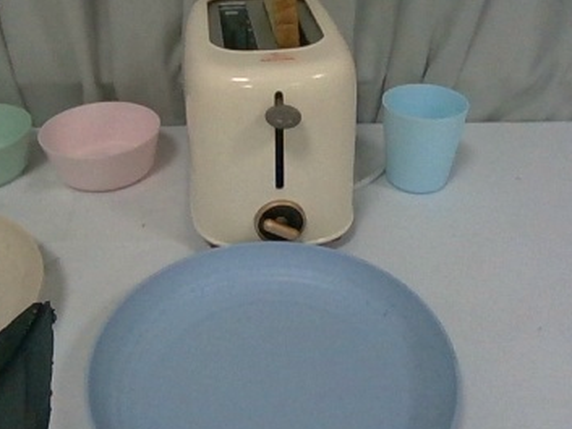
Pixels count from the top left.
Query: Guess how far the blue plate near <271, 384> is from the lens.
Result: 41.9 centimeters
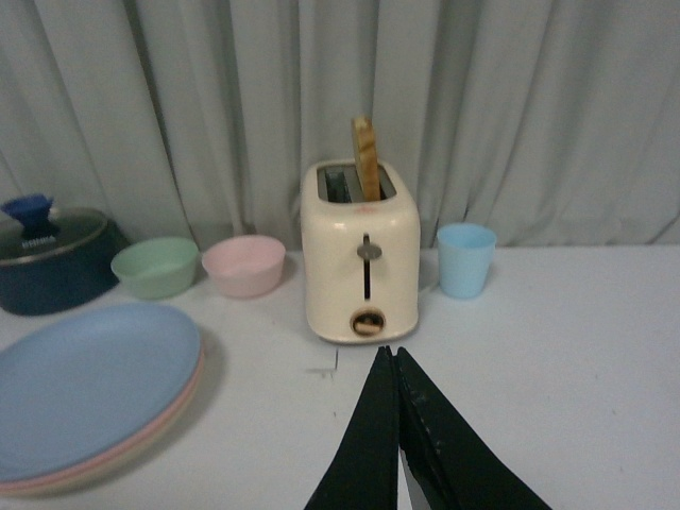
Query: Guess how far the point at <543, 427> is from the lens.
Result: 39.4 centimeters
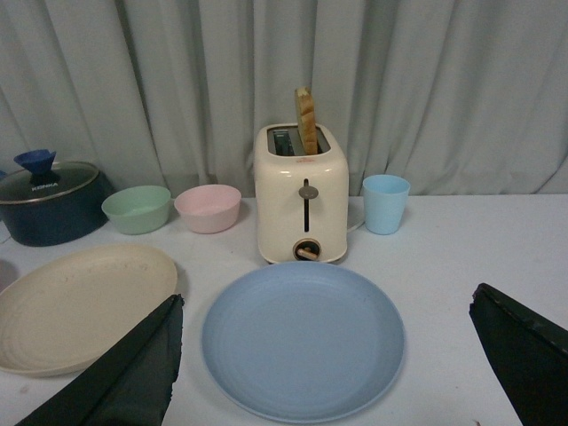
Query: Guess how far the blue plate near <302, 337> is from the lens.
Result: 41.1 centimeters
